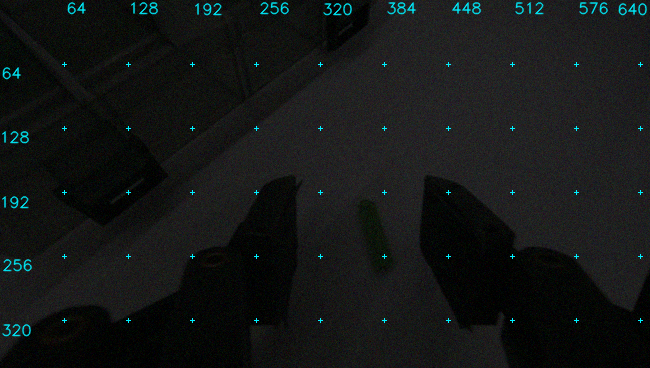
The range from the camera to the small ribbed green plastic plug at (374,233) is 118 mm.
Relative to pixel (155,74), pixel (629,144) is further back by 49 mm.
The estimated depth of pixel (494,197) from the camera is 131 mm.
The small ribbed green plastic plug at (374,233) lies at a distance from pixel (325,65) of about 86 mm.
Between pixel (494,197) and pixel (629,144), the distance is 73 mm.
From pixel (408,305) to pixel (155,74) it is 107 mm.
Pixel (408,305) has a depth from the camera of 110 mm.
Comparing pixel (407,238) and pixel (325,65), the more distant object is pixel (325,65).
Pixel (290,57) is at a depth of 149 mm.
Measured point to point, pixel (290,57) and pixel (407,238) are 93 mm apart.
